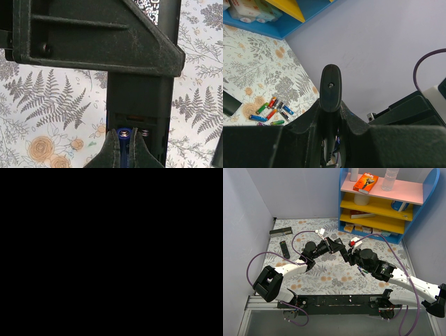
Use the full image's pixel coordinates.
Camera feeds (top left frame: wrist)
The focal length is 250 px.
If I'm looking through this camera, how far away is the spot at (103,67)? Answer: around 13.6 cm
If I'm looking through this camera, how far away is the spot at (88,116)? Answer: around 40.5 cm
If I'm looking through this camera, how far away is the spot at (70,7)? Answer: around 13.9 cm
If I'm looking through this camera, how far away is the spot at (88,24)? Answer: around 13.4 cm
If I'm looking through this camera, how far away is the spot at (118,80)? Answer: around 14.8 cm
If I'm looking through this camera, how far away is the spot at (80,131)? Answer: around 39.7 cm
